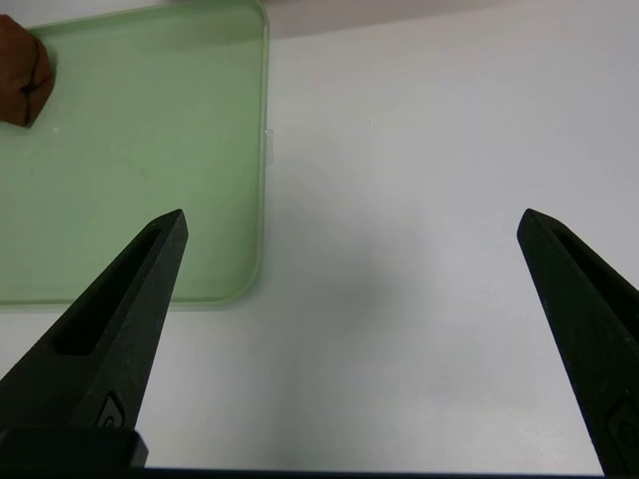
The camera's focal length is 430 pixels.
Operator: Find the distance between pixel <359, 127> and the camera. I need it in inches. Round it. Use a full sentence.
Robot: The depth of pixel <359, 127> is 13 in.
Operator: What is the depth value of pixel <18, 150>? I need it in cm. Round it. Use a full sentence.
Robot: From the lens, pixel <18, 150> is about 39 cm away.
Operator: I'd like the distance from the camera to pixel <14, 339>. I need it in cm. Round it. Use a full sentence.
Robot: From the viewpoint of this photo, pixel <14, 339> is 34 cm away.
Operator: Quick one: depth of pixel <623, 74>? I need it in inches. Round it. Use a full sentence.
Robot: The distance from the camera to pixel <623, 74> is 12 in.
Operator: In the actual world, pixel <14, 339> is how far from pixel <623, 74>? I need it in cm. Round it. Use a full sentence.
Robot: Measured in 3D, the distance from pixel <14, 339> to pixel <623, 74> is 50 cm.
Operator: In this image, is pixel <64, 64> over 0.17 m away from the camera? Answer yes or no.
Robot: Yes
